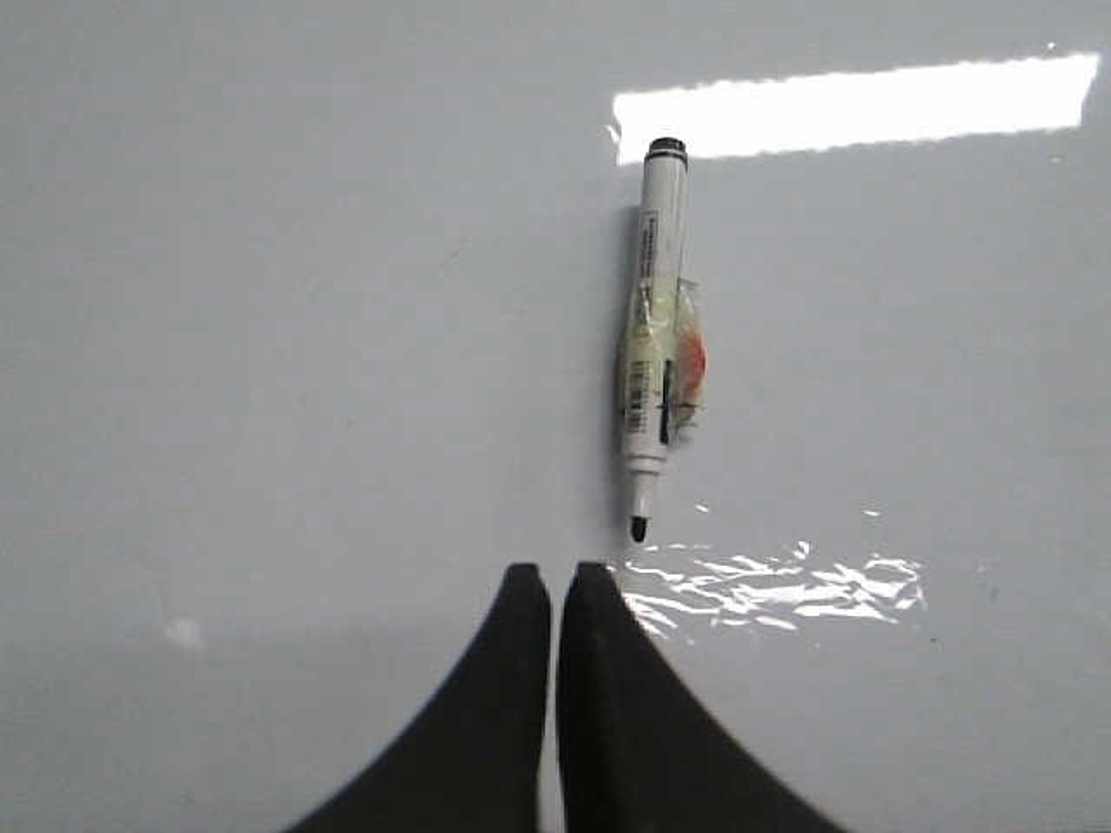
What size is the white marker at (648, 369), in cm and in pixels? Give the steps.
Real size ≈ 13.3 cm
Endpoints: (639, 540), (662, 138)
Size in pixels = √((662 - 639)² + (540 - 138)²) = 403 px
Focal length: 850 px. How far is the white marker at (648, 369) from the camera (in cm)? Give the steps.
Depth = focal length · real size / size in pixels = 850 · 13.3 / 403 = 28.1 cm
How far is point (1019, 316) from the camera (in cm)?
30.3
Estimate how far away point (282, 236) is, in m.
0.309
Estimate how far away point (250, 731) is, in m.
0.265
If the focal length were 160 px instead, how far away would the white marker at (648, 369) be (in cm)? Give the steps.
Depth = focal length · real size / size in pixels = 160 · 13.3 / 403 = 5.3 cm
